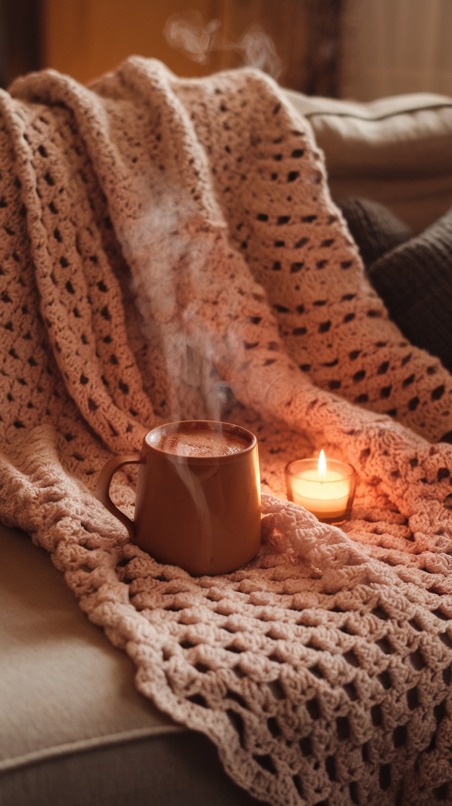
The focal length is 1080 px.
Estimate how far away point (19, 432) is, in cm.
99.3
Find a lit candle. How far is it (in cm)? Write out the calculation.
Location: (322, 487)
Opposite edges: (287, 465), (351, 504)
Size in the image = sqrt((351 - 287)**2 + (504 - 465)**2) = 75 px
Real size ~ 6.3 cm
Distance from the camera = focal length * real size / size in the image = 1080 * 6.3 / 75 = 90.7 cm
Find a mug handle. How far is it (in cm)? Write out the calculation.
Location: (107, 482)
Opposite edges: (115, 456), (131, 539)
Size in the image = sqrt((131 - 115)**2 + (539 - 456)**2) = 85 px
Real size ~ 6.3 cm
Distance from the camera = focal length * real size / size in the image = 1080 * 6.3 / 85 = 80.0 cm
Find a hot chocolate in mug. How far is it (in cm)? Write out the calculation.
Location: (194, 496)
Opposite edges: (160, 426), (229, 570)
Size in the image = sqrt((229 - 160)**2 + (570 - 426)**2) = 160 px
Real size ~ 11.7 cm
Distance from the camera = focal length * real size / size in the image = 1080 * 11.7 / 160 = 79.0 cm
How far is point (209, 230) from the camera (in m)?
1.030
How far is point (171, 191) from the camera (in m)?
1.047
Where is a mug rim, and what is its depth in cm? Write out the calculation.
Location: (201, 457)
Opposite edges: (142, 442), (256, 441)
Size in the image = sqrt((256 - 142)**2 + (442 - 441)**2) = 114 px
Real size ~ 8.4 cm
Distance from the camera = focal length * real size / size in the image = 1080 * 8.4 / 114 = 79.6 cm
